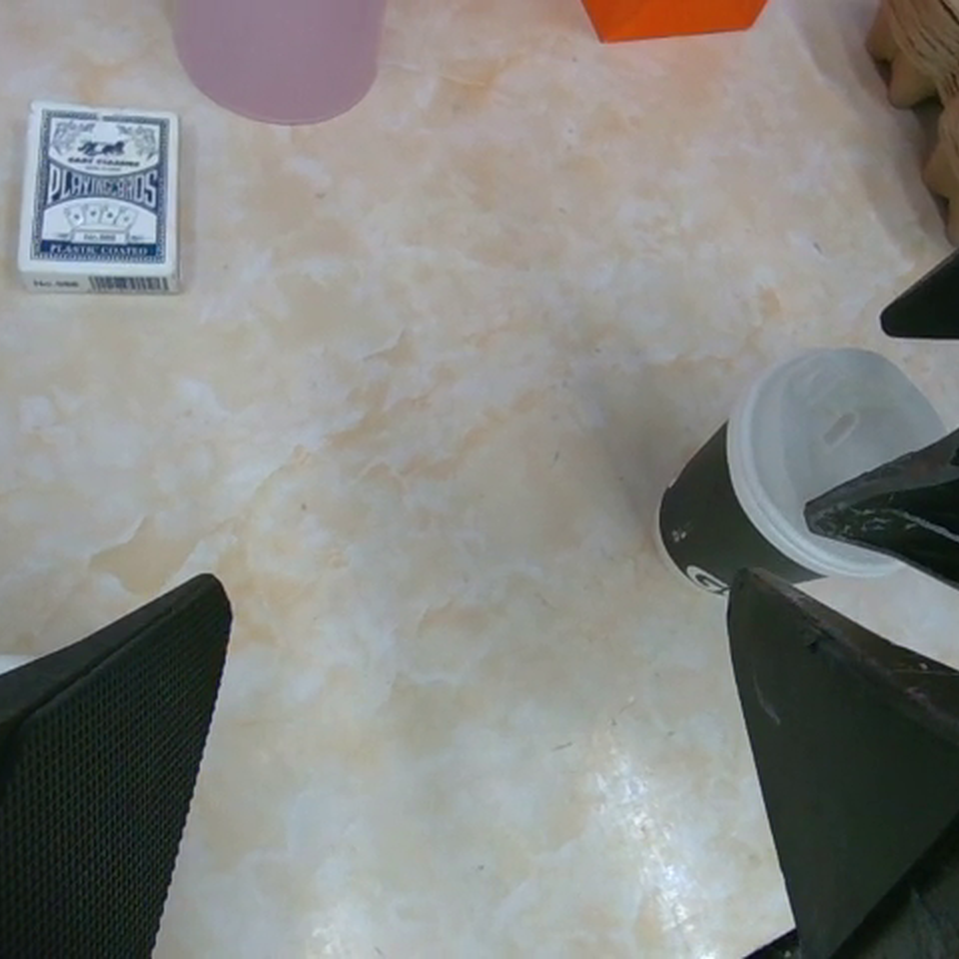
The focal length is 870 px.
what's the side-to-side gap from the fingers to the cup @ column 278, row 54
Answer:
9.5 centimeters to the left
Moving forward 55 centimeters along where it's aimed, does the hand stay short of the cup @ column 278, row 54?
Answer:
No
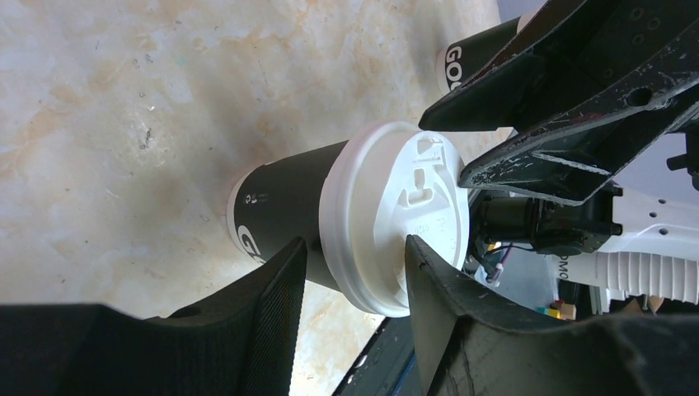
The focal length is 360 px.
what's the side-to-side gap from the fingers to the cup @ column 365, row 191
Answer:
0.4 centimeters to the right
